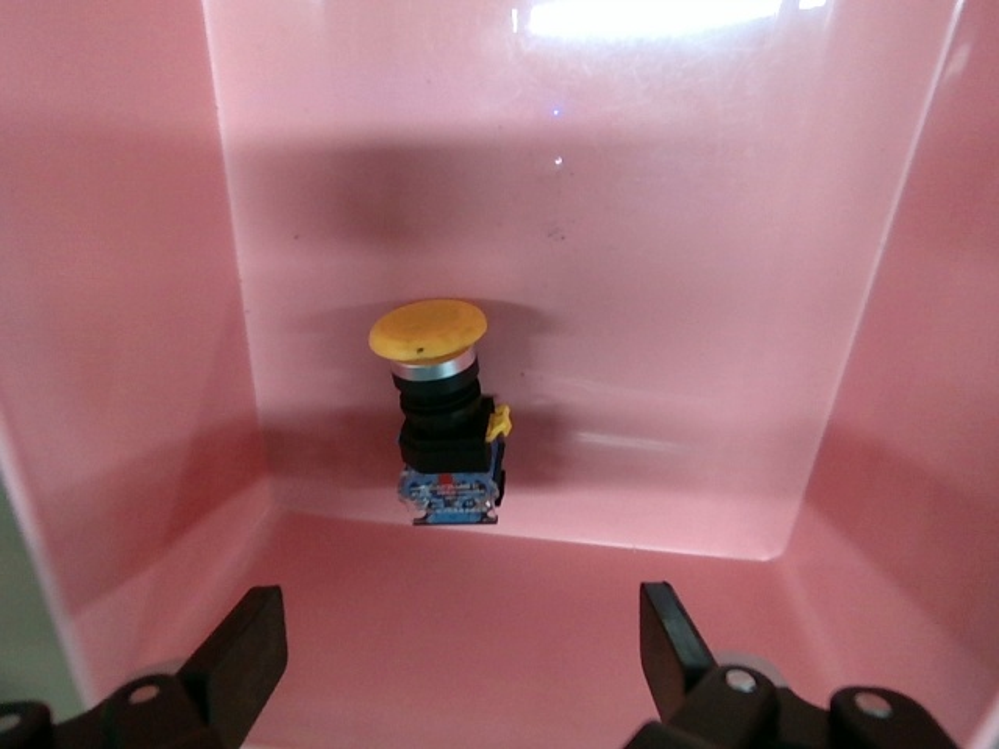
Should the hand be moved left or right to match up with the bin at [127, 311]? Answer: Left
How far do the arm's fingertips sit from the button at [444, 408]? Give it in centimeters. Answer: 6.2 centimetres
How far ahead, along the approach direction, is the bin at [127, 311] from the gripper fingers? Give it in centimeters. Answer: 1.6 centimetres
